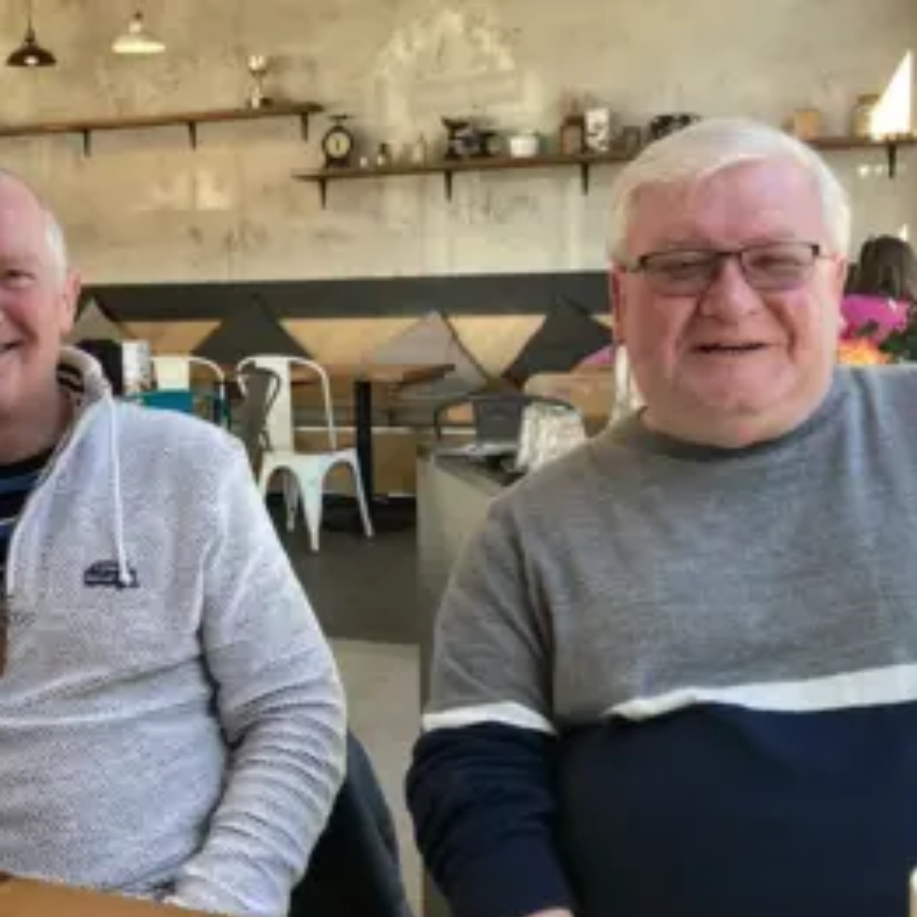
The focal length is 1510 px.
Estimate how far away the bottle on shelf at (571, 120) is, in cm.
855.1
